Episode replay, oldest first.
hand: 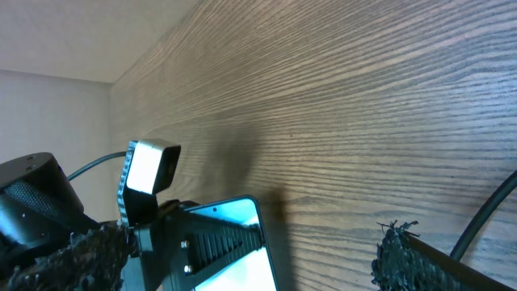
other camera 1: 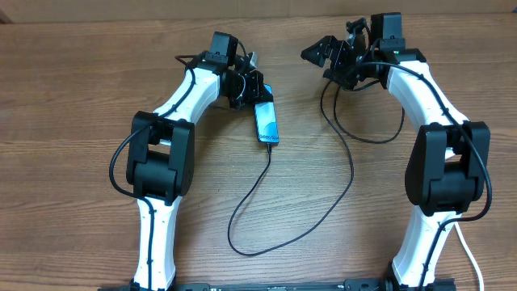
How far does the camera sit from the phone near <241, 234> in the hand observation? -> about 22.4 centimeters
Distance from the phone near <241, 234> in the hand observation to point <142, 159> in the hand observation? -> about 10.4 centimeters
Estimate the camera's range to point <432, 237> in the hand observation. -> about 16.1 centimeters
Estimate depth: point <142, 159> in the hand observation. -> about 21.3 centimeters
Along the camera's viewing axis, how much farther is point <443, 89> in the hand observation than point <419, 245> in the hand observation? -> about 7.6 centimeters
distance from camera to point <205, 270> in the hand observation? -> about 21.8 centimeters
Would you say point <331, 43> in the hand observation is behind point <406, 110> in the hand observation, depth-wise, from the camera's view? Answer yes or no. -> yes
